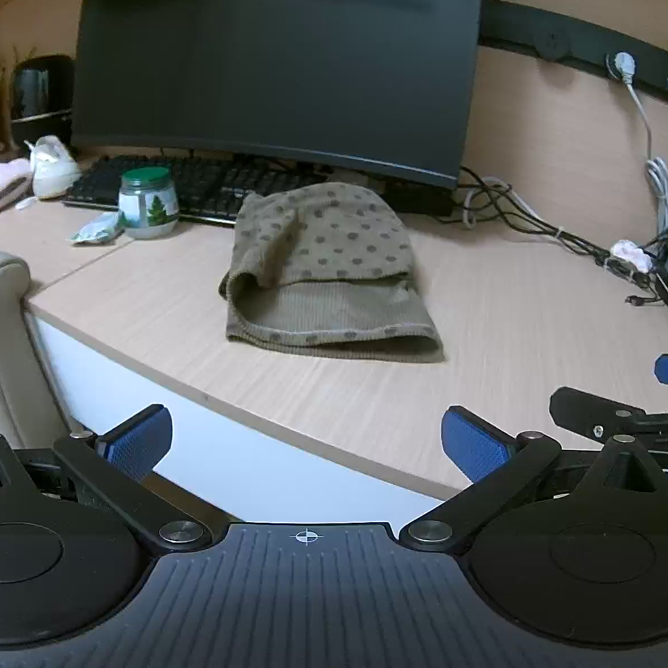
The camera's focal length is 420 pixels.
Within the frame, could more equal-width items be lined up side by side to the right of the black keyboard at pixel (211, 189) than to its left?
Yes.
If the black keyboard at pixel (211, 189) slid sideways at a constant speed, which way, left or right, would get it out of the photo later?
Right.
